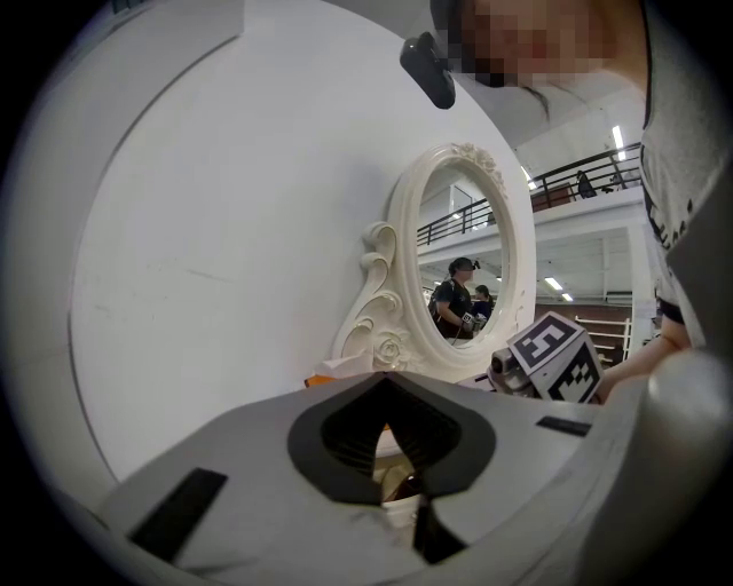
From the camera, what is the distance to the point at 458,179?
1.412 feet

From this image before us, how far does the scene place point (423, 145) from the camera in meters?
0.374

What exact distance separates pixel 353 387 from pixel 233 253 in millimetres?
286

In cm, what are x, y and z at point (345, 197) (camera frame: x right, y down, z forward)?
(-5.2, -18.0, 30.6)

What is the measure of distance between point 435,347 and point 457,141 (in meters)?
0.614

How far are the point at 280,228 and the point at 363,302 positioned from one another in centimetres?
19.3

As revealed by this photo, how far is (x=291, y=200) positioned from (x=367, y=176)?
0.162 metres

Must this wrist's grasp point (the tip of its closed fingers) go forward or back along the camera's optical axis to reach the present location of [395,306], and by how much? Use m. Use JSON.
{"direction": "forward", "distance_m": 0.206}

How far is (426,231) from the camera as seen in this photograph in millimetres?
404

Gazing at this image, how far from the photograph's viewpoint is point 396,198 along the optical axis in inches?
12.87

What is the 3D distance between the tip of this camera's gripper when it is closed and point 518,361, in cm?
14.0

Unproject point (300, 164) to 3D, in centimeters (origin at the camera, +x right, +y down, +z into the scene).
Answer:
(-13.5, -23.9, 26.8)

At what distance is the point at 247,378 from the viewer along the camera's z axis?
24.3cm

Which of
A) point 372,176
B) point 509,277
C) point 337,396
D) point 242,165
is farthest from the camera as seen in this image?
point 509,277

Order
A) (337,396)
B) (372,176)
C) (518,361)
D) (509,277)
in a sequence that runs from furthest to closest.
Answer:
1. (509,277)
2. (372,176)
3. (518,361)
4. (337,396)

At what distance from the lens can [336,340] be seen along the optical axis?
0.292 m

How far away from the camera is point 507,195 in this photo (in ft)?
1.645

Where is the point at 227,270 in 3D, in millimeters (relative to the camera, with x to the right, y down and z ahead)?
(-235, -33, 231)

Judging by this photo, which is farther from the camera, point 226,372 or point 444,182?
point 444,182

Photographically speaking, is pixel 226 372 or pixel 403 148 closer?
pixel 226 372

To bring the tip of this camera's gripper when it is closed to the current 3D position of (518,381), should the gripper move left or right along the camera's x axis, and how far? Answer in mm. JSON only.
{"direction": "right", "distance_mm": 132}

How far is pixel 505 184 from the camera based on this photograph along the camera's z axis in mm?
508

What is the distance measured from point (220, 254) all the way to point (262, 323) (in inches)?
5.29

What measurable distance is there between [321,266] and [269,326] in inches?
5.38

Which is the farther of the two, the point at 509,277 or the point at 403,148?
the point at 509,277

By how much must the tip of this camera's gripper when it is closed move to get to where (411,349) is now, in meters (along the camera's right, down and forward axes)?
(0.070, 0.065, 0.223)

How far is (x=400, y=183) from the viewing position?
333 millimetres
